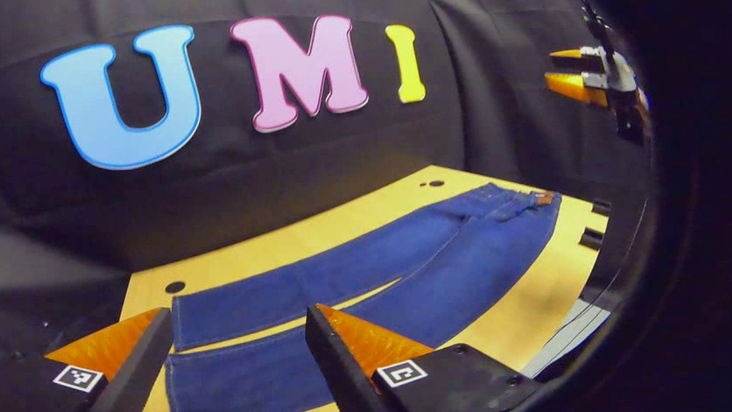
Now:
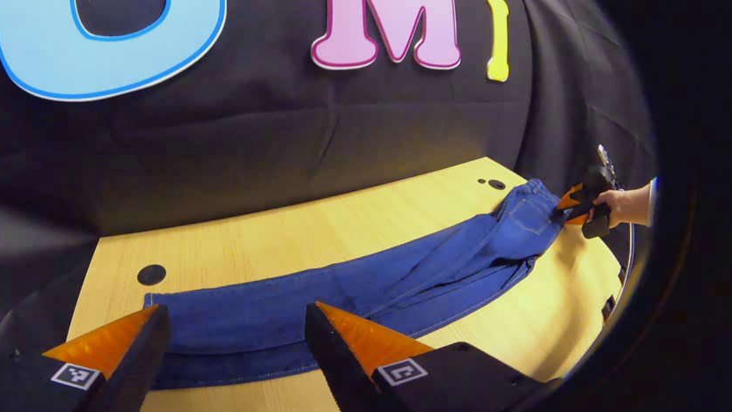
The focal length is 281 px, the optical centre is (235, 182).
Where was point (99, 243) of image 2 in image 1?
[132, 277]
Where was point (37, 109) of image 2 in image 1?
[93, 175]
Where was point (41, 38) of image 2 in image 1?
[91, 129]
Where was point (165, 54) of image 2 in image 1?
[171, 137]
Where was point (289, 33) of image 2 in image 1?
[240, 112]
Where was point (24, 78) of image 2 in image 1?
[89, 155]
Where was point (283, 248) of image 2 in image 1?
[268, 256]
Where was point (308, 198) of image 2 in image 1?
[281, 222]
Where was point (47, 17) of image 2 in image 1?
[93, 115]
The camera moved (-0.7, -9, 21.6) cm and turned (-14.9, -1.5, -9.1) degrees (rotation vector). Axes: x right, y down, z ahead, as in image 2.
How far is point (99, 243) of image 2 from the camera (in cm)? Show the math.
In image 1: (132, 277)
Lens distortion: too large to triangulate
Estimated depth ≈ 55.5 cm
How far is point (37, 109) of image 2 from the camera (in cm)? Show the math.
In image 1: (93, 175)
Lens distortion: too large to triangulate
Estimated depth ≈ 29.9 cm
